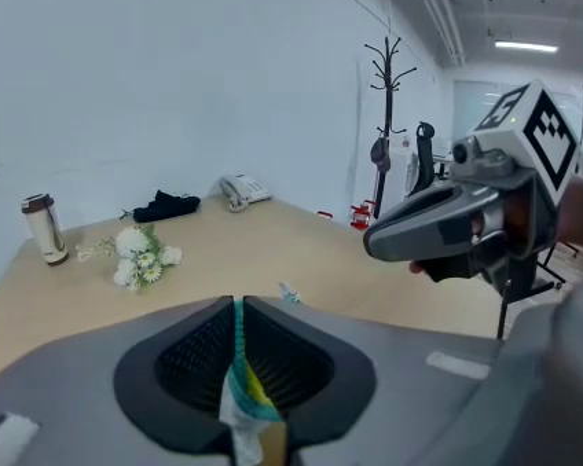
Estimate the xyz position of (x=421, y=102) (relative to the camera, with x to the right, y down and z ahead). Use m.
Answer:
(2.201, -1.969, 2.791)

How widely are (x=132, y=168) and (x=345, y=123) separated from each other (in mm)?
1429

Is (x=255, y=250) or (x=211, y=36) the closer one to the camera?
(x=255, y=250)

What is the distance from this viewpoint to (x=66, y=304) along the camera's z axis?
25.9cm

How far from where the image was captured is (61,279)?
301mm

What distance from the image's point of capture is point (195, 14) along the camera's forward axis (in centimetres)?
48.4

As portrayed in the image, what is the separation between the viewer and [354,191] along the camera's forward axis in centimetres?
179.5

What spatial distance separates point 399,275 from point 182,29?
1.072 meters

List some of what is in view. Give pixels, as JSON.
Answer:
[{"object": "fabric", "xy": [244, 399]}]

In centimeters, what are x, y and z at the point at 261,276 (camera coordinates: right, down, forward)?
(-6.1, 9.4, 43.8)

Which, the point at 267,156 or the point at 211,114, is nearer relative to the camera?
the point at 211,114

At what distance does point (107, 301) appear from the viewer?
0.302 metres

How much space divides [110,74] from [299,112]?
94.5 cm

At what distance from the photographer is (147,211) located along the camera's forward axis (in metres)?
0.624

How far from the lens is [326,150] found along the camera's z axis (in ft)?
4.424

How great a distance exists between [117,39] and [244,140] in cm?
67.4

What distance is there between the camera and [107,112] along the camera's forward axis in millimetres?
442
